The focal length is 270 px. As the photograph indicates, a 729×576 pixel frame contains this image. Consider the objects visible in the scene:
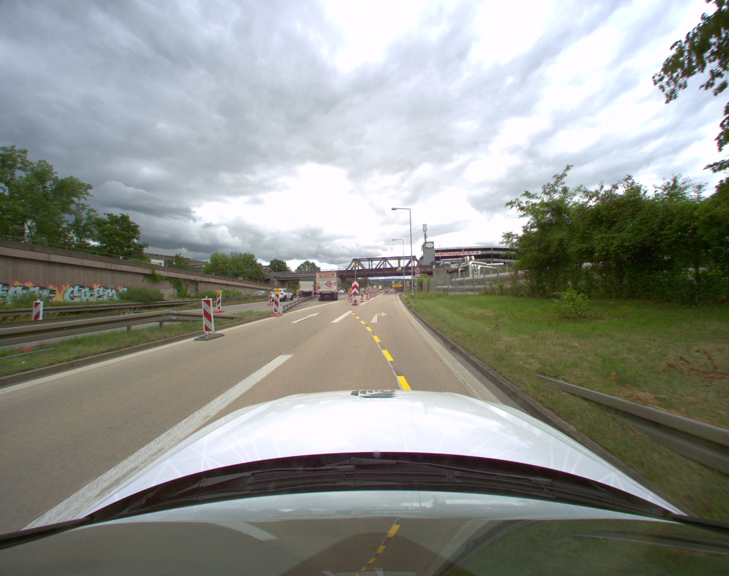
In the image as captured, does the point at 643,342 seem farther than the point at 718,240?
No

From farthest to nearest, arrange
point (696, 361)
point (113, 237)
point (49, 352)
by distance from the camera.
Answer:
point (113, 237) → point (49, 352) → point (696, 361)

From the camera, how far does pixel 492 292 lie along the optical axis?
22.4m

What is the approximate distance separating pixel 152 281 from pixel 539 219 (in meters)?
40.8

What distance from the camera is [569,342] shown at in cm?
580

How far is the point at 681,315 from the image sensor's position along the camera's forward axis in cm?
754

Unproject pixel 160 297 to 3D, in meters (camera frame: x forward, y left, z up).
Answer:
(20.54, 15.73, -0.83)

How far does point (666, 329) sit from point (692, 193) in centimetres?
571

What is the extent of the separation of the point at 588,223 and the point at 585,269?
2.61 metres

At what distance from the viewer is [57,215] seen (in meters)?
35.1

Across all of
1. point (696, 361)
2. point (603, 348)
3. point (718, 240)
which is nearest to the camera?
point (696, 361)

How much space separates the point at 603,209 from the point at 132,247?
5531 centimetres

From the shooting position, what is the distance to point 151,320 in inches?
319

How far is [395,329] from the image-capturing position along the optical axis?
9910 mm

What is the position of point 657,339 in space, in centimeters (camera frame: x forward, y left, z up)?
(563, -593, -108)

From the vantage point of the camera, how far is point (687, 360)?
4333 mm

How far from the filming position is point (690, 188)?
8933 millimetres

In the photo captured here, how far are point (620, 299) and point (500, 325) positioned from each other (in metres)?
6.26

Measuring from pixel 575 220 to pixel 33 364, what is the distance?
676 inches

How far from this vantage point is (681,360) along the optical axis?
442 cm

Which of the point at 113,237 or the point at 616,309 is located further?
the point at 113,237

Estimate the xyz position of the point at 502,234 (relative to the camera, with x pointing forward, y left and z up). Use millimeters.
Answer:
(15924, -7733, 2981)

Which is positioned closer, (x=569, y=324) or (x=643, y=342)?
(x=643, y=342)
